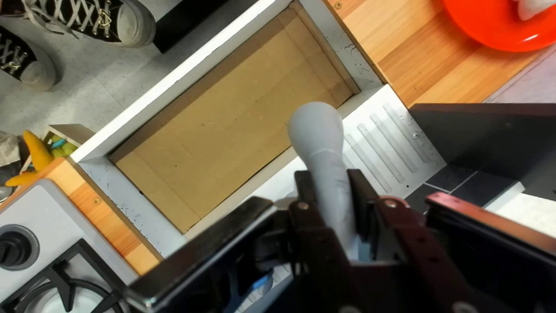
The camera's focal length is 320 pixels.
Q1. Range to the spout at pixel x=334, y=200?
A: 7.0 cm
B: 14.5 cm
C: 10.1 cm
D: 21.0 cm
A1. B

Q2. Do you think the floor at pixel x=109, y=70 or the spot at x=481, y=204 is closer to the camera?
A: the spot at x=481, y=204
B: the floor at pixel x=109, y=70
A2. A

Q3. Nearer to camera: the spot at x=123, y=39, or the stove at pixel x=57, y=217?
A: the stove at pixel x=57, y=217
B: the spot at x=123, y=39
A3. A

